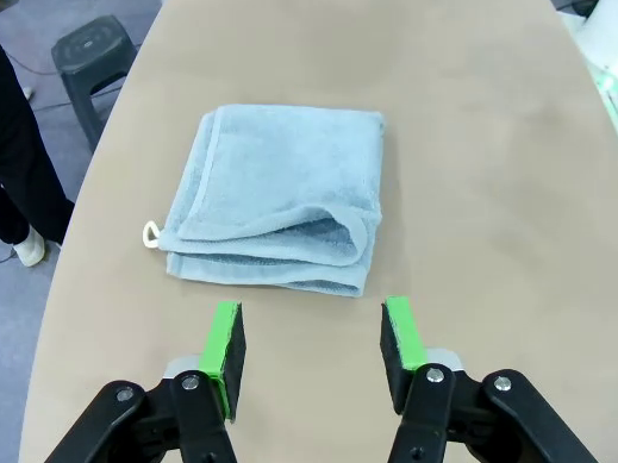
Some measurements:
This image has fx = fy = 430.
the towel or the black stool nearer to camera the towel
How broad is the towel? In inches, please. 7.2 inches
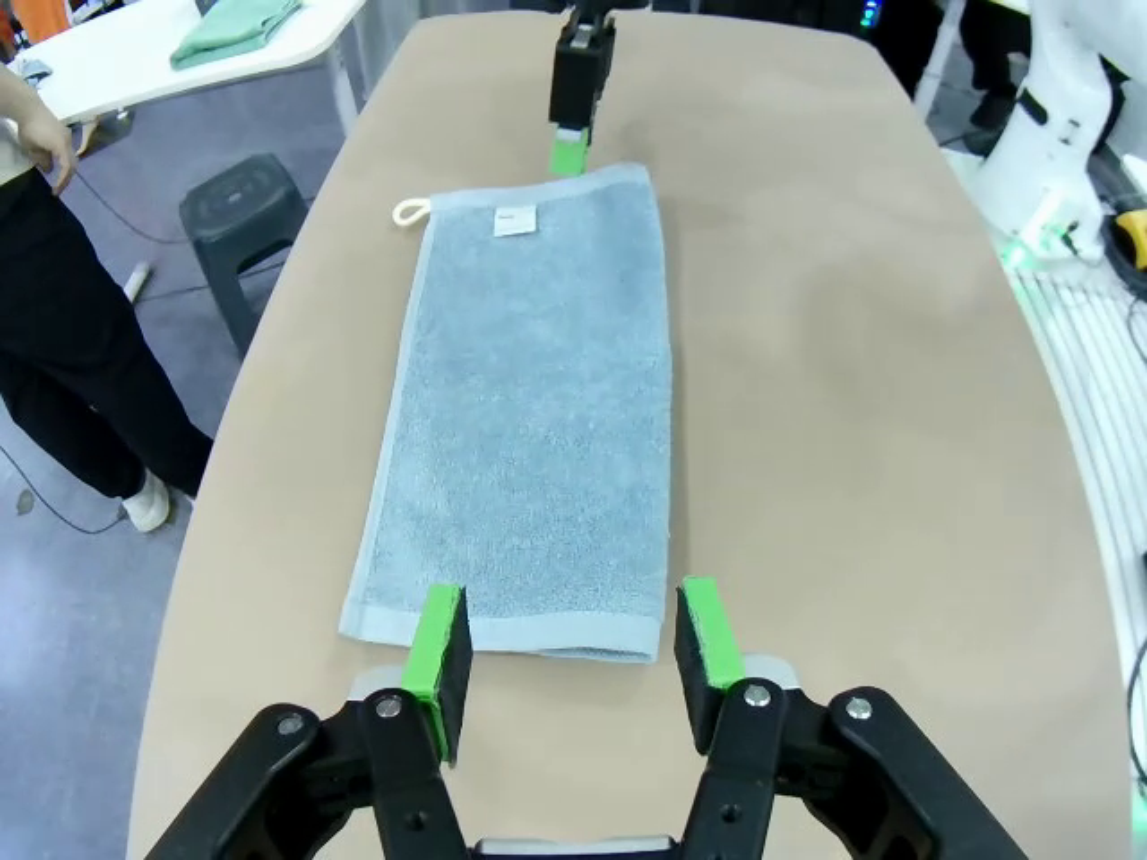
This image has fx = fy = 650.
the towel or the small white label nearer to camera the towel
